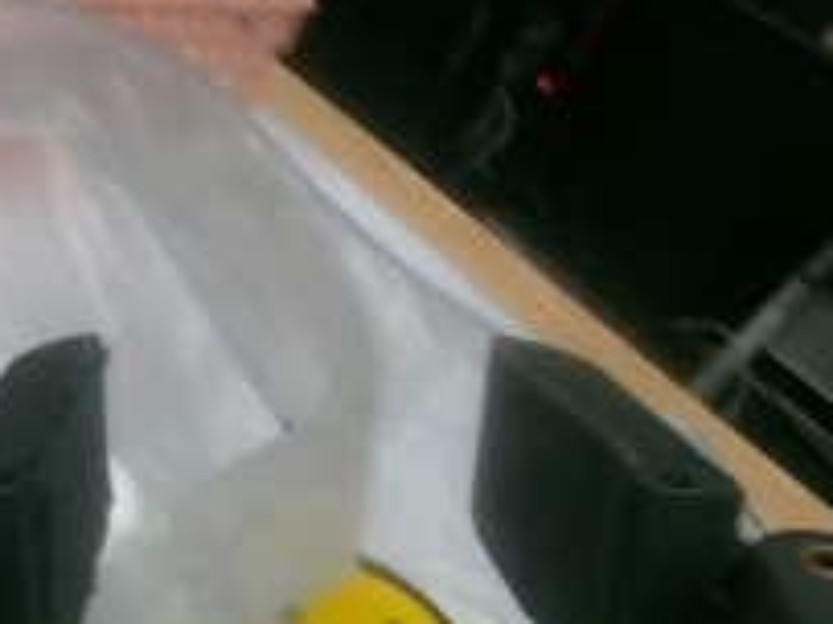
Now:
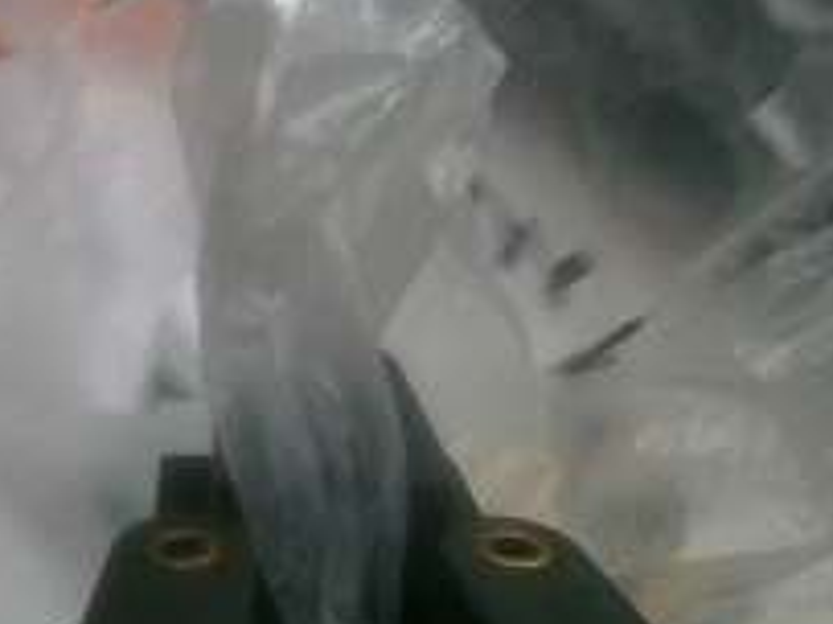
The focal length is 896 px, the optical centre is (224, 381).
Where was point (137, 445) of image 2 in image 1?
out of view
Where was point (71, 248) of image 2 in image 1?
out of view
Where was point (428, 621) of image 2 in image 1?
on the gripper
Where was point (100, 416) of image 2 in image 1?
out of view
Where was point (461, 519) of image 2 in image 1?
on the gripper
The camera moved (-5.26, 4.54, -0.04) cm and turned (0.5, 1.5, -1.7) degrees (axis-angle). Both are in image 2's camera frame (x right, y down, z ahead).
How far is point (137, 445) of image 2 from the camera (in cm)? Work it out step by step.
Match in image 1: out of view, so can't triangulate
Depth ≈ 25.1 cm
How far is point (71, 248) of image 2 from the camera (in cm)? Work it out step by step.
Match in image 1: out of view, so can't triangulate
Depth ≈ 30.7 cm
